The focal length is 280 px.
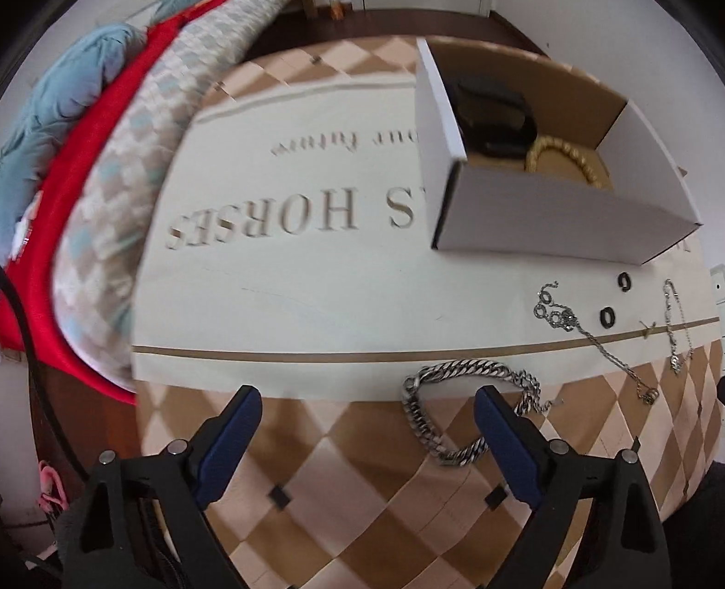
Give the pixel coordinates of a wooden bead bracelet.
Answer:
[569,152]

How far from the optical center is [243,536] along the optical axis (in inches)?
4.53

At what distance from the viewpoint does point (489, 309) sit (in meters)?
0.141

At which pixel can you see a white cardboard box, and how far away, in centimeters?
[549,216], 10.7 centimeters

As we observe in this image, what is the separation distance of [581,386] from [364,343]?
0.133 metres

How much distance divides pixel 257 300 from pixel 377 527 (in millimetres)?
145

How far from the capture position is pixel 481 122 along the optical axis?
15.0 cm

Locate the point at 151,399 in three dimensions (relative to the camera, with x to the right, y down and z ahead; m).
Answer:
(-0.145, 0.070, 0.144)

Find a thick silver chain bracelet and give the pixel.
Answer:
(457, 410)

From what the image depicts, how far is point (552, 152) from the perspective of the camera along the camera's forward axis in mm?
167

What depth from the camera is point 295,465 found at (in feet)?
0.419

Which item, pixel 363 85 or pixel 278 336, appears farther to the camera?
pixel 363 85

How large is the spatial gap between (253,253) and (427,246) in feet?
0.341

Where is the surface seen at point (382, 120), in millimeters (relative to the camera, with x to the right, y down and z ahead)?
(15, -133, 187)

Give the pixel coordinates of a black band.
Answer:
[494,120]

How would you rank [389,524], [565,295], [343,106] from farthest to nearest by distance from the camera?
[343,106] → [565,295] → [389,524]

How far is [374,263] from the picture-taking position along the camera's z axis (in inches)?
6.07

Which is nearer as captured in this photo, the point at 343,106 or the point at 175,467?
the point at 175,467

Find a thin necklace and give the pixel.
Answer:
[595,341]

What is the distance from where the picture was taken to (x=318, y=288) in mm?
153

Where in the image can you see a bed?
(88,133)

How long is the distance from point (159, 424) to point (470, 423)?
0.194m

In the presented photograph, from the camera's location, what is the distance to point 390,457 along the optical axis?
125 millimetres
